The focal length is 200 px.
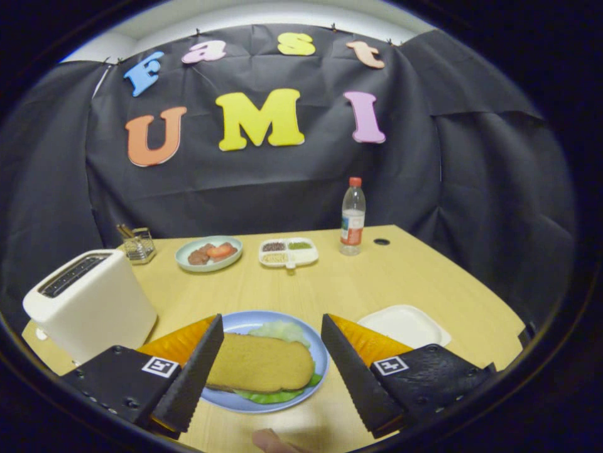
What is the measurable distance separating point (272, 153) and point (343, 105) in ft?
1.395

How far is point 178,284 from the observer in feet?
1.330

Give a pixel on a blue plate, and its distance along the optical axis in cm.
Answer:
(246, 322), 27.7 cm

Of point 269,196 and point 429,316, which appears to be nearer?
point 429,316

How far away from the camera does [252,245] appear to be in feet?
2.103

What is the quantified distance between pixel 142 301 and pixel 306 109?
0.928m

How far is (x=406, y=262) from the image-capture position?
50.3 cm

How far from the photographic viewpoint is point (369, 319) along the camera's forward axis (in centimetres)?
29.5

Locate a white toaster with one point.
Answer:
(90,302)

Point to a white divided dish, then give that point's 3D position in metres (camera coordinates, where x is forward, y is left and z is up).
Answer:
(288, 251), at (0.554, 0.035, -0.080)

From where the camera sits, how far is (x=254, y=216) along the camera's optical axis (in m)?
0.825

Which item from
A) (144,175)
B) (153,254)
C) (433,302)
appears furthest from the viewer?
(144,175)

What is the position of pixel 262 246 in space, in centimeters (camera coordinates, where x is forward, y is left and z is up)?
(59.2, 11.6, -6.7)

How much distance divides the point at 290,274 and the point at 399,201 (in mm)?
715

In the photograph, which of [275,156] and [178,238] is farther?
[275,156]

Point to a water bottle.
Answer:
[352,217]

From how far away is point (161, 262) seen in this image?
50.3cm

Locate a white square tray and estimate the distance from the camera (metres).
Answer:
(404, 326), 0.266 metres

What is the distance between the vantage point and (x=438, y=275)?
416 millimetres

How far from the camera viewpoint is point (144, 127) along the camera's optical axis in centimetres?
59.0

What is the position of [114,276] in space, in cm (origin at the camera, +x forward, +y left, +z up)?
(17.9, 25.5, -7.9)

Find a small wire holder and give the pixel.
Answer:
(139, 244)

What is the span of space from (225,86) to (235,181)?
529 mm
